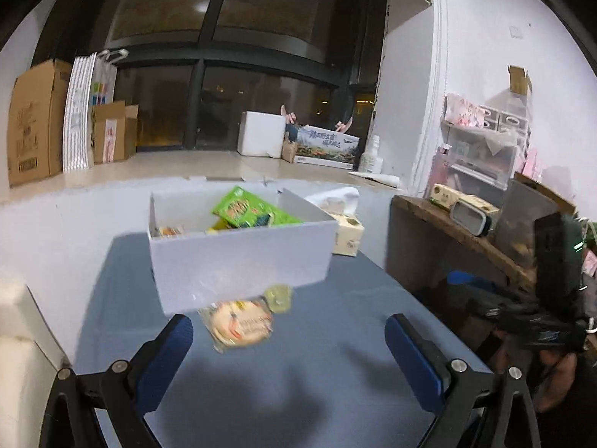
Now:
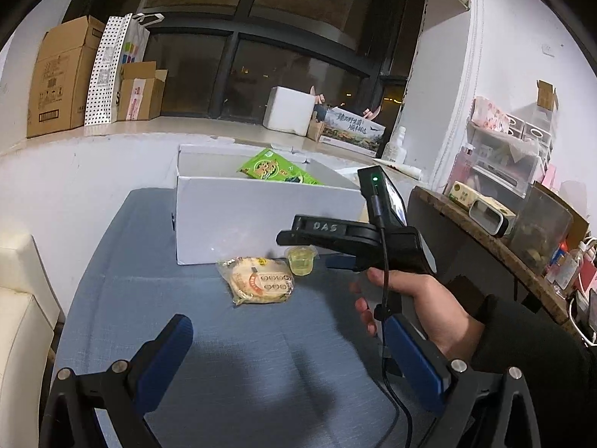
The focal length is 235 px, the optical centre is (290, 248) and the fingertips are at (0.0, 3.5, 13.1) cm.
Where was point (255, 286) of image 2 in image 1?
[235, 331]
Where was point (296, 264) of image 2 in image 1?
[273, 302]
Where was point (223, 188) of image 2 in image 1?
[193, 246]
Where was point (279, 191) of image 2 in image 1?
[250, 238]
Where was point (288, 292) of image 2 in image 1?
[267, 333]
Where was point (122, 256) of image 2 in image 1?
[113, 311]
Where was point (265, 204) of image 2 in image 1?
[238, 251]
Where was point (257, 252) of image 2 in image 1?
[236, 294]
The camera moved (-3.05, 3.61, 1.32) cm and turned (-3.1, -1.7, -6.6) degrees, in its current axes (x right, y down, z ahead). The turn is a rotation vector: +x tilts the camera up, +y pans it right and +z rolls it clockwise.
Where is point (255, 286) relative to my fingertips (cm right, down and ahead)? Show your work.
Match in image 1: (235, 331)
Lens distortion: too large to triangulate
Depth ≈ 26.4 cm
Right of the camera = (x − centre x) × depth ÷ focal length = (255 − 290) × 26.4 ÷ 235 = -3.9 cm
Down from the camera = (y − centre y) × depth ÷ focal length = (286 − 248) × 26.4 ÷ 235 = 4.3 cm
From the fingertips = (right, down, depth) − fingertips = (-3.9, 4.3, 26.4) − (0.0, 3.5, 13.1) = (-3.9, 0.8, 13.3) cm
Between the fingers? no
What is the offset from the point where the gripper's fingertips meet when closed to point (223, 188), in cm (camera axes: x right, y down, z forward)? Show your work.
Match in image 1: (193, 246)
Lens distortion: small
Without the rotation = (193, 246) rotated by (3.1, 1.7, 6.6) degrees = (202, 223)
Disparity in y = 223 − 188 = 35 px
Pixels from centre = 223 − 248 = -25 px
Depth = (focal length × move down − pixels from centre × move ahead) ÷ disparity = (235 × 3.61 − (-25) × 1.32) ÷ 35 = (848.35 − (-33)) ÷ 35 = 881.35 ÷ 35 = 25.2 cm
Right of the camera ≈ -7.5 cm
Down from the camera ≈ -6.7 cm
From the fingertips = (right, down, depth) − fingertips = (-7.5, -6.7, 25.2) − (0.0, 3.5, 13.1) = (-7.5, -10.2, 12.1) cm
Between the fingers? no
